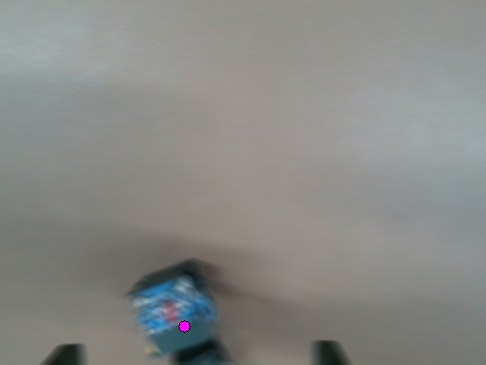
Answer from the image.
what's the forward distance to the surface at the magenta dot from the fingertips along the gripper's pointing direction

4.4 centimeters

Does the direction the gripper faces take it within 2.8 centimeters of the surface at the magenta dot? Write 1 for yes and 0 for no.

1

